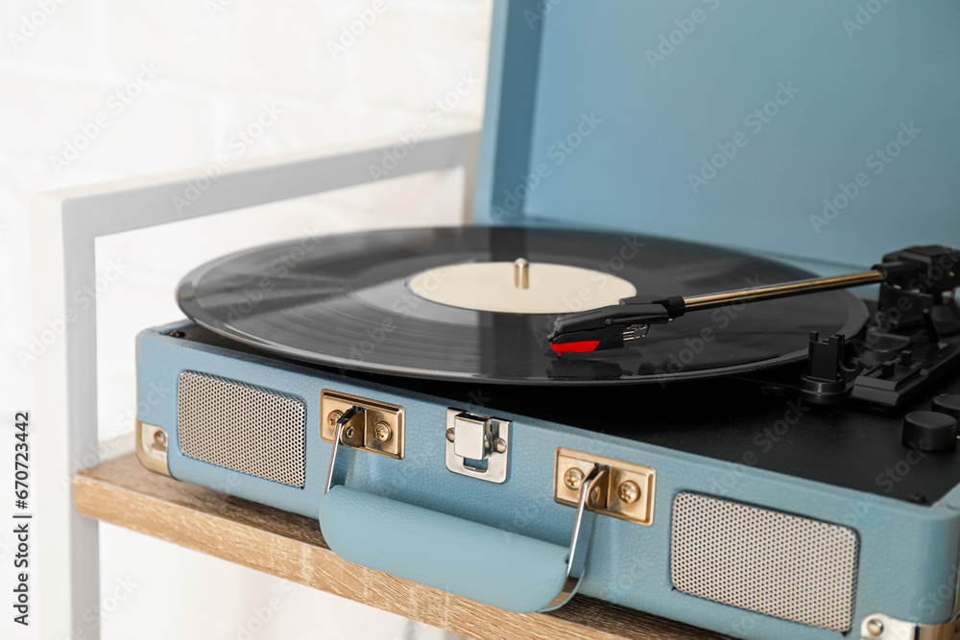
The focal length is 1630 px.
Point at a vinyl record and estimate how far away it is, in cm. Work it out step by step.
Location: (480, 275)
Edges: (178, 295), (864, 314)
Apparent size = √((864 - 178)² + (314 - 295)²) = 686 px
Real size ≈ 29.4 cm
Distance from the camera = focal length · real size / apparent size = 1630 · 29.4 / 686 = 69.9 cm
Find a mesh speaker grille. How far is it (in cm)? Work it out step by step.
Location: (764, 561)
Edges: (672, 531), (854, 588)
Apparent size = √((854 - 672)² + (588 - 531)²) = 191 px
Real size ≈ 6.6 cm
Distance from the camera = focal length · real size / apparent size = 1630 · 6.6 / 191 = 56.3 cm
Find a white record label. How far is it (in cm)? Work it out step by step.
Location: (513, 290)
Edges: (407, 284), (636, 290)
Apparent size = √((636 - 407)² + (290 - 284)²) = 229 px
Real size ≈ 10.3 cm
Distance from the camera = focal length · real size / apparent size = 1630 · 10.3 / 229 = 73.3 cm
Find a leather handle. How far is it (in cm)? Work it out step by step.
Location: (448, 552)
Edges: (320, 515), (575, 586)
Apparent size = √((575 - 320)² + (586 - 515)²) = 265 px
Real size ≈ 9.8 cm
Distance from the camera = focal length · real size / apparent size = 1630 · 9.8 / 265 = 60.3 cm
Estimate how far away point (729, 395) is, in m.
0.635
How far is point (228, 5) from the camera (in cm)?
105.5
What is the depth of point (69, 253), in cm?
70.8
